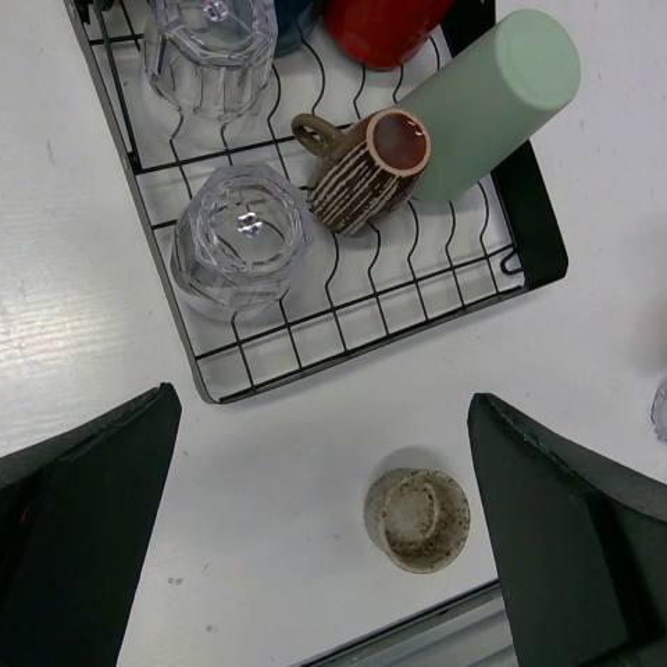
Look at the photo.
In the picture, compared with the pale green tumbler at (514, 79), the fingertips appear lower.
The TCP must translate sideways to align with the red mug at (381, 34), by 2.8 cm right.
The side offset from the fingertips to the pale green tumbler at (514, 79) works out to 9.8 cm right.
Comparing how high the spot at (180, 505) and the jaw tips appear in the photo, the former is lower.
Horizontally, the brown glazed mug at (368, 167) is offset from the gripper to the right.
